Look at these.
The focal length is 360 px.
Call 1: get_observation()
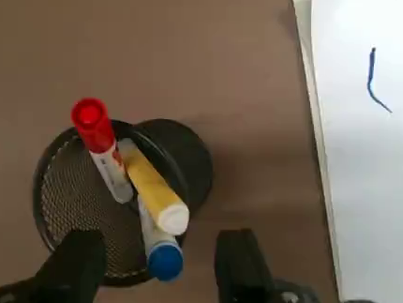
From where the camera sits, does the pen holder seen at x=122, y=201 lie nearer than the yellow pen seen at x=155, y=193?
No
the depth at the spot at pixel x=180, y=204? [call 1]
About 0.166m
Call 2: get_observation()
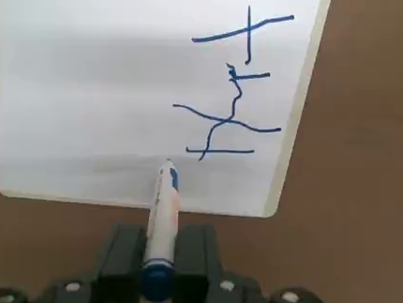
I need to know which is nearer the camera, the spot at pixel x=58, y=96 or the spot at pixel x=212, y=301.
The spot at pixel x=212, y=301
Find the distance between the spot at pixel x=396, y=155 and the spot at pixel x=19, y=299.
About 0.287m
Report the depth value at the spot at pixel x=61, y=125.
About 0.257m
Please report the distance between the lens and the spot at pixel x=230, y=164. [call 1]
About 0.270m
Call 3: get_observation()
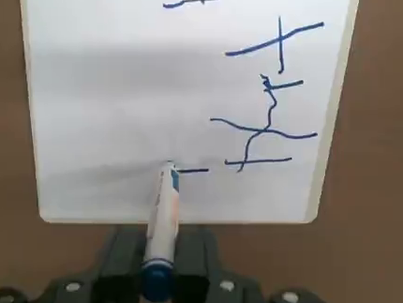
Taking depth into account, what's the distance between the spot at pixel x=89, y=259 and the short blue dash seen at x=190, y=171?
About 0.114m
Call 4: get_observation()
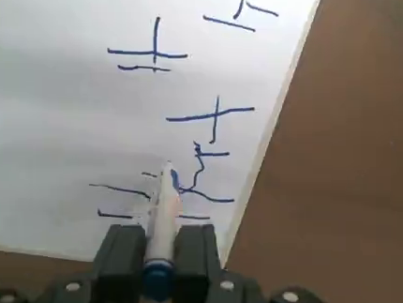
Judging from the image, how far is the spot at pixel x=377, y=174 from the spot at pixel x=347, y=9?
About 0.150m
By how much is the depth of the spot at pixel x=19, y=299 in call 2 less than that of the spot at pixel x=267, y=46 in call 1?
0.160m
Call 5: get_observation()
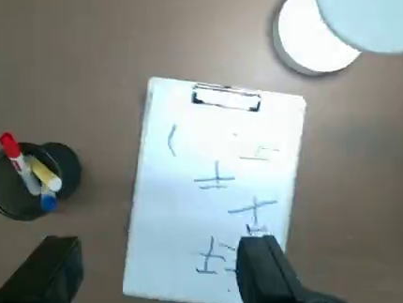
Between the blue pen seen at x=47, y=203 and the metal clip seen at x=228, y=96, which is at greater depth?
The metal clip
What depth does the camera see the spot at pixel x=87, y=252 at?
About 0.512m
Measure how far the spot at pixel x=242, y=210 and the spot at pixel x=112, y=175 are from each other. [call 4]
About 0.115m
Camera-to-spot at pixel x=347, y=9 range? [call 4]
About 0.274m
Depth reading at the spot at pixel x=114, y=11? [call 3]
About 0.226m
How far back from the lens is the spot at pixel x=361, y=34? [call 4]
About 0.284m
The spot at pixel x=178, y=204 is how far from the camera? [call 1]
About 0.166m
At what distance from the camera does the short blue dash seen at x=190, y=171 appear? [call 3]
About 0.277m
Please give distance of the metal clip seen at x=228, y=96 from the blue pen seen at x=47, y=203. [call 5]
About 0.269m
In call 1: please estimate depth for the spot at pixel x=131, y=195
About 0.267m
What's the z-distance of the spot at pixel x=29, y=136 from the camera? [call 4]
About 0.257m
